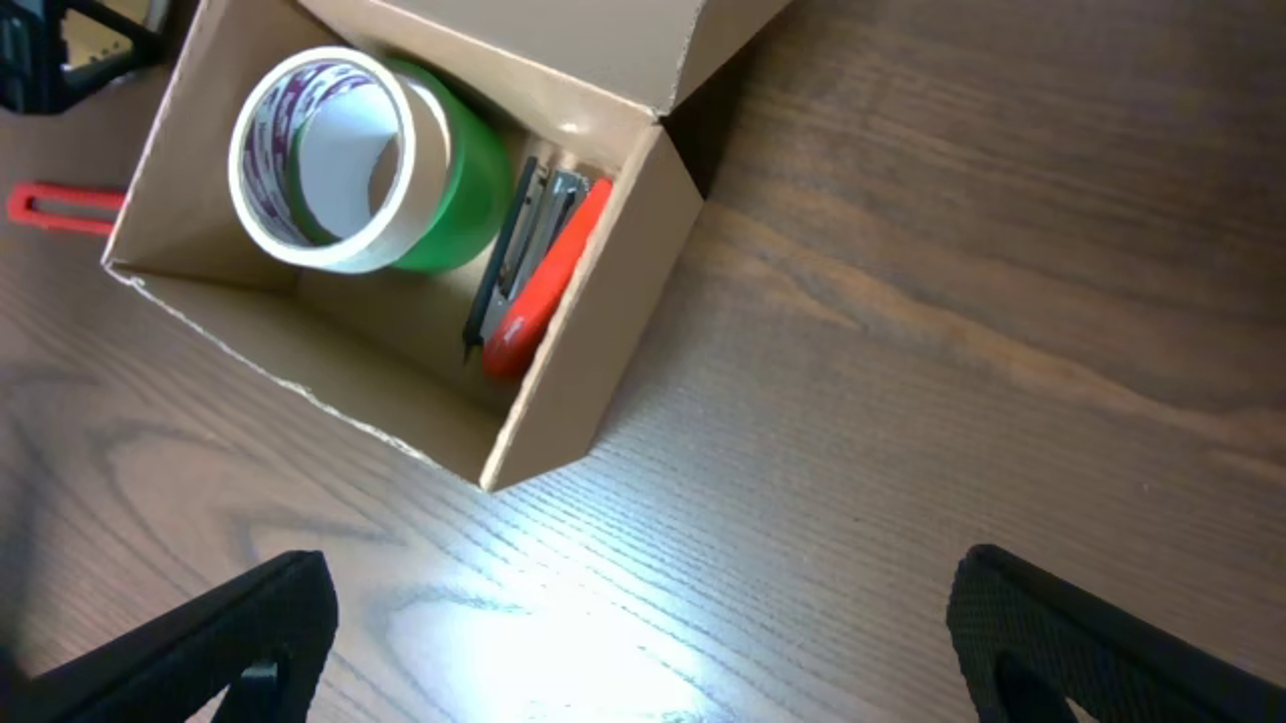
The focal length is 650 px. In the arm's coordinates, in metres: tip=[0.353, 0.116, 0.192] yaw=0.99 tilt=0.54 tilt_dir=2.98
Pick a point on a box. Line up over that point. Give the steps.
Box: pixel (573, 69)
Where the gripper would land: (745, 464)
Error right in the picture ≈ -0.046 m
Error up in the picture ≈ 0.134 m
Picture right, in the arm's axes = (cos(yaw), sin(yaw)) = (cos(0.99), sin(0.99)) = (0.549, 0.836)
Picture up, in the arm's axes = (-sin(yaw), cos(yaw)) = (-0.836, 0.549)
Move = error right · picture right + error up · picture up = -0.046 · (0.549, 0.836) + 0.134 · (-0.836, 0.549) = (-0.137, 0.035) m
Target = tip + move = (0.353, 0.116) + (-0.137, 0.035) = (0.216, 0.151) m
Distance to move = √((-0.137)² + 0.035²) = 0.141 m
Lined up already (within 0.02 m)? 0.141 ≥ 0.02, so no
